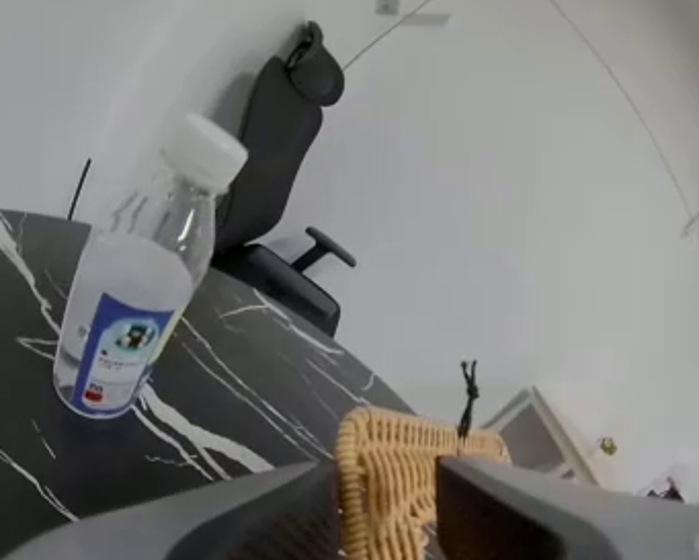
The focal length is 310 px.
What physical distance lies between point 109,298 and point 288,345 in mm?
253

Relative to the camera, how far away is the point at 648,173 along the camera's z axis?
1089 mm

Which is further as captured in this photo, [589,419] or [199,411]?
[589,419]

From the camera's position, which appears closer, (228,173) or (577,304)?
(228,173)

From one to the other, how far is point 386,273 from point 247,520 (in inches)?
52.12

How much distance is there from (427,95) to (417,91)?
4.4 cm

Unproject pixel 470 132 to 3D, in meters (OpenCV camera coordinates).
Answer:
(0.482, -0.613, 1.156)

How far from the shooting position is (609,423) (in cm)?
154.7

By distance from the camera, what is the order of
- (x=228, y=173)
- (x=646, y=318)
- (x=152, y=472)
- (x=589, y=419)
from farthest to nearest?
1. (x=589, y=419)
2. (x=646, y=318)
3. (x=152, y=472)
4. (x=228, y=173)

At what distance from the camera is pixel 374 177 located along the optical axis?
49.17 inches

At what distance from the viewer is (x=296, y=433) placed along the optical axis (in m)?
0.256

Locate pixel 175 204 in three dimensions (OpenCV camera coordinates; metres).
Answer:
(-0.070, -0.031, 0.117)

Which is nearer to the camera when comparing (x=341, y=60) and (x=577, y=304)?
(x=341, y=60)

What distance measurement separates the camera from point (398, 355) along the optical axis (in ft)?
4.905

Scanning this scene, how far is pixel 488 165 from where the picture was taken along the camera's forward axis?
118.7 centimetres

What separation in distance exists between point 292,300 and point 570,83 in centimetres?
144.1

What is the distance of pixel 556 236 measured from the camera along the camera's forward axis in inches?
48.90

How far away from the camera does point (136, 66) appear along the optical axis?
20.18 inches

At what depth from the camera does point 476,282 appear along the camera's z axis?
4.411ft

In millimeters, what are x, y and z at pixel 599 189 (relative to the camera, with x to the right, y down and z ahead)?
(1137, -444, 1153)

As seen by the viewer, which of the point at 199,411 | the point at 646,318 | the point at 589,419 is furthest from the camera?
the point at 589,419

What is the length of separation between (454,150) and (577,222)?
2.198 feet

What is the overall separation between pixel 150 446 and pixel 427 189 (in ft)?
4.155
